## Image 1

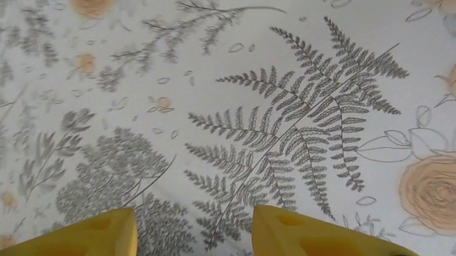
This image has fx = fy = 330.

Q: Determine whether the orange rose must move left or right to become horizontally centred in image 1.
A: left
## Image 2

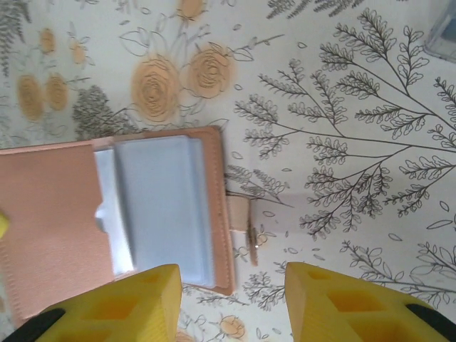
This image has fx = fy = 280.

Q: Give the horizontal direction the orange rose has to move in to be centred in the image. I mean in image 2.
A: right
